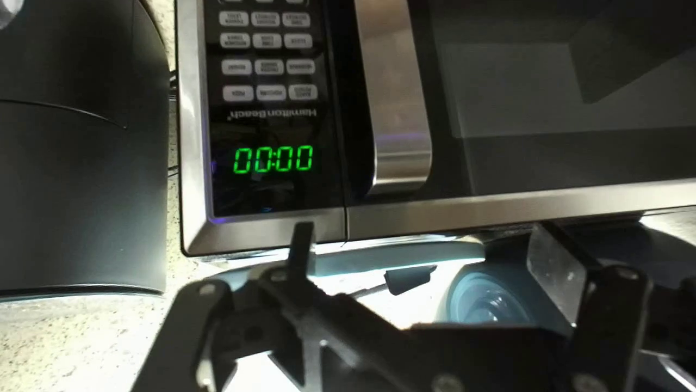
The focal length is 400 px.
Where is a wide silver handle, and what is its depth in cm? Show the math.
Position in the image: (387, 45)
Opposite edges: (367, 97), (422, 93)
Size in pixels = sqrt((422 - 367)**2 + (97 - 93)**2) = 55 px
True size ~ 3.1 cm
Depth = focal length * true size / size in pixels = 400 * 3.1 / 55 = 22.5 cm
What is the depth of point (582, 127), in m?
0.27
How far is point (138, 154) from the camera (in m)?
0.35
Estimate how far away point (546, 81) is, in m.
0.28
